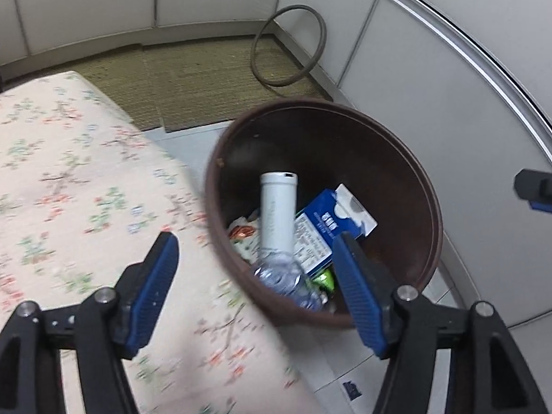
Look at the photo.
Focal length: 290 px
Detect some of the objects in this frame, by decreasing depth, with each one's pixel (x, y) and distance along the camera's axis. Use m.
- brown floor mat: [187, 85], 0.743 m
- blue and white box: [331, 214], 0.394 m
- green wrapper: [324, 280], 0.394 m
- white cylindrical bottle: [278, 189], 0.386 m
- brown trash bin: [327, 145], 0.381 m

